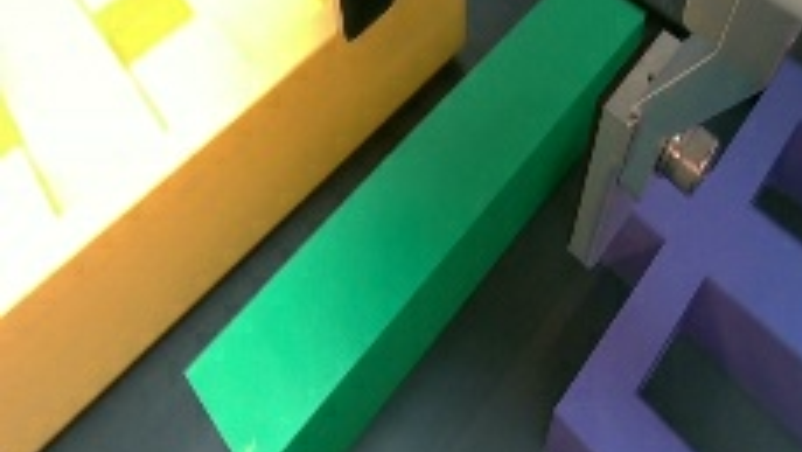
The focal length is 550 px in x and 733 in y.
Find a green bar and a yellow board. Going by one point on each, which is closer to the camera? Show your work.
Green bar: at (309, 362), depth ≈ 16.5 cm
Yellow board: at (176, 68), depth ≈ 19.8 cm
Depths: 16.5 < 19.8
Closer to the camera: green bar
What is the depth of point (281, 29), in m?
0.215
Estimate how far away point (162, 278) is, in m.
0.196
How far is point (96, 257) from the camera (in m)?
0.172
